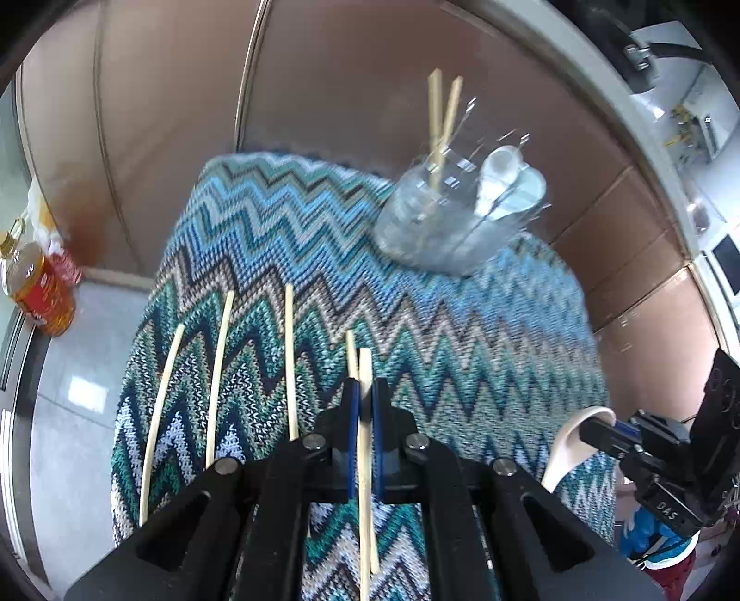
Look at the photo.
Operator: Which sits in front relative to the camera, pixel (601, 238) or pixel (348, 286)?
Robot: pixel (348, 286)
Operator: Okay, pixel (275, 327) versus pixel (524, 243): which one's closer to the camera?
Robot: pixel (275, 327)
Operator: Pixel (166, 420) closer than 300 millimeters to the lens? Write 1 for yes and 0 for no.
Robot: 1
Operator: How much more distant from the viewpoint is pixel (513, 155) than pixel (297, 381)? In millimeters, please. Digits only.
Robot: 33
